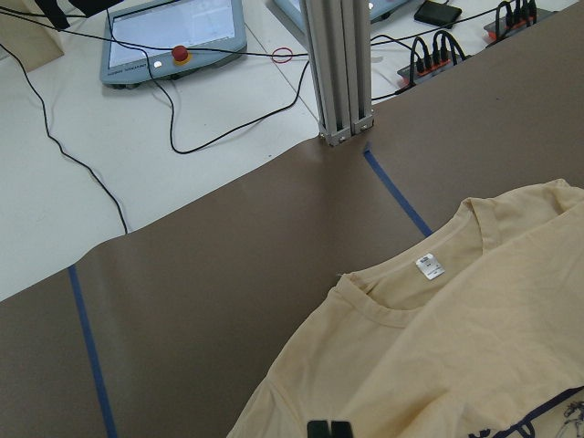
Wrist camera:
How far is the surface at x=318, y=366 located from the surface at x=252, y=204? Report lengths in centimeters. 21.2 cm
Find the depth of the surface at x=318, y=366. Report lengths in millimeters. 427 mm
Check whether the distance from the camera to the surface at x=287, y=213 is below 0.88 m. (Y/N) Y
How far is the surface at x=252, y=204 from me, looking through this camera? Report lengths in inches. 21.0 in
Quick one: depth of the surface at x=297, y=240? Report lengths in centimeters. 49.9 cm
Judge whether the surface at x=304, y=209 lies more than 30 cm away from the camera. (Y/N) Y
